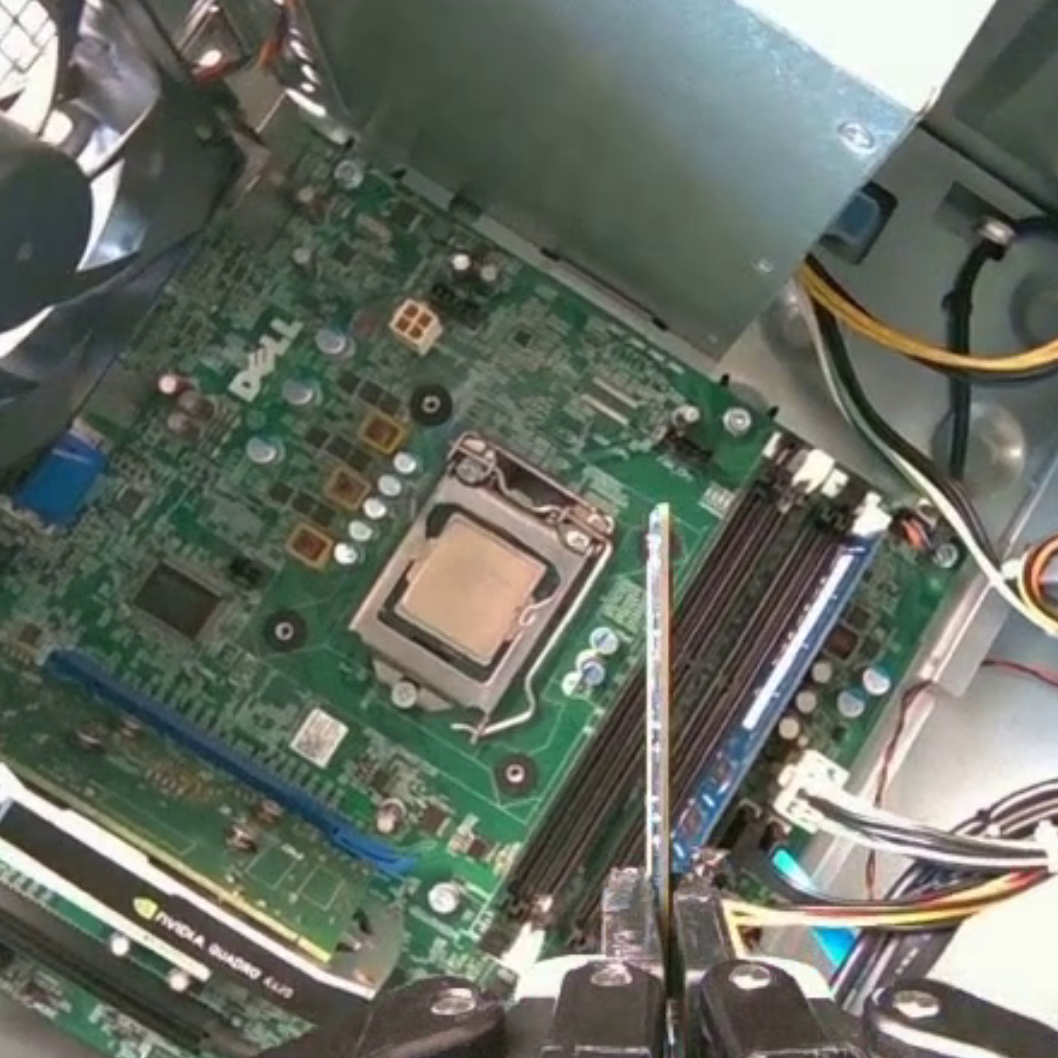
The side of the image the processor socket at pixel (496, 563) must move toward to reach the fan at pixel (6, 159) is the left.
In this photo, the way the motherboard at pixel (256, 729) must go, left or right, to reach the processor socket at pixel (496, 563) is right.
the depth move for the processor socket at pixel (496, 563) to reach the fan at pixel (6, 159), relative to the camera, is closer
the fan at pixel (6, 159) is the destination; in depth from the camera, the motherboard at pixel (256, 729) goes closer
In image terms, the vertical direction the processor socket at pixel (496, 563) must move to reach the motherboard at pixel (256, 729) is down.
